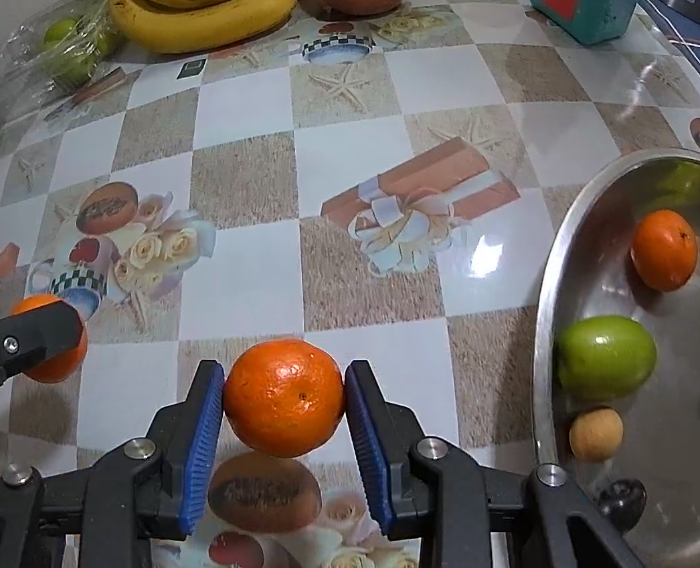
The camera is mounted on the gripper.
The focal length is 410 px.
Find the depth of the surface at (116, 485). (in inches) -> 2.4 inches
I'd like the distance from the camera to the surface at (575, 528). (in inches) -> 2.4 inches
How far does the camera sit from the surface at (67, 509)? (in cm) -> 5.5 centimetres
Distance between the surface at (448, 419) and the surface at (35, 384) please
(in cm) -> 23.8 centimetres
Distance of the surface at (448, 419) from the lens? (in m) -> 0.171 metres
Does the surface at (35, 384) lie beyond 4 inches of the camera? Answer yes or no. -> Yes
